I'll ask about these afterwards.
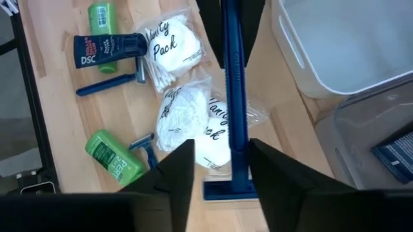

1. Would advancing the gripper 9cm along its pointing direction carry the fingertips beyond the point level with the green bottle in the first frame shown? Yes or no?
No.
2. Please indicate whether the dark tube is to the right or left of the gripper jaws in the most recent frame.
Left.
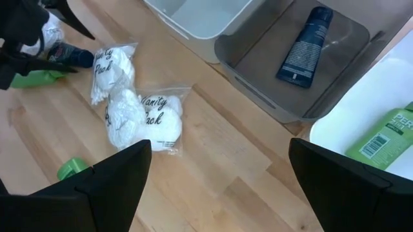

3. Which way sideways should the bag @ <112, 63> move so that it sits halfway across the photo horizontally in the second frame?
Right.
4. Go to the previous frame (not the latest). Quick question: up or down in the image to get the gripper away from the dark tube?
Down.
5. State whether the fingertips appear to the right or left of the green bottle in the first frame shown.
Right.
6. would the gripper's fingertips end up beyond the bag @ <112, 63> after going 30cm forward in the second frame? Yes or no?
Yes.
